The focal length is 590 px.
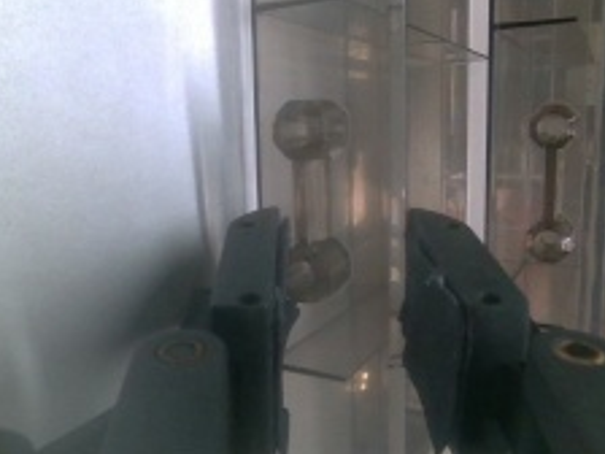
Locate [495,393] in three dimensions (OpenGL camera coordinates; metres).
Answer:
(0.023, -0.020, -0.071)

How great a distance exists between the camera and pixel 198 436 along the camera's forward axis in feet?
0.172

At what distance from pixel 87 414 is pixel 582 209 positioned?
0.111 m

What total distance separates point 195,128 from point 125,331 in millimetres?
37

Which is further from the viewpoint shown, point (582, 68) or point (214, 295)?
point (582, 68)

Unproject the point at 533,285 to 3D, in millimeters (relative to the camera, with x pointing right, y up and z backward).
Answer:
(55, -14, -142)

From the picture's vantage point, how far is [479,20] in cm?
13.8

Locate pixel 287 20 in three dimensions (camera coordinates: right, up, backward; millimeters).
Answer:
(-3, 36, -100)

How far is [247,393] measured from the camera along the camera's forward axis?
7.0 cm

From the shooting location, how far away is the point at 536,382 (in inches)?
2.52

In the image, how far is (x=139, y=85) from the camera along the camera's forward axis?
0.092 meters

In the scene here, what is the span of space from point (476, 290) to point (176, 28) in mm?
65

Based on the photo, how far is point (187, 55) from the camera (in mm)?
101

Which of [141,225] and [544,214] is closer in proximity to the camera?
[141,225]

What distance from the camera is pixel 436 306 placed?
79 millimetres

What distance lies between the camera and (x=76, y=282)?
84 millimetres

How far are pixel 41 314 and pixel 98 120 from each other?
2.9cm

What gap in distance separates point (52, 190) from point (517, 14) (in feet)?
0.354

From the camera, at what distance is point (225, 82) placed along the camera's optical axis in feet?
0.351

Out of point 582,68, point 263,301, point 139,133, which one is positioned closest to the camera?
point 263,301

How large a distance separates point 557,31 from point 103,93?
0.099 m

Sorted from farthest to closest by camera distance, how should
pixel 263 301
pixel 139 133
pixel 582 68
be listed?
pixel 582 68 > pixel 139 133 > pixel 263 301

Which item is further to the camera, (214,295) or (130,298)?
(130,298)
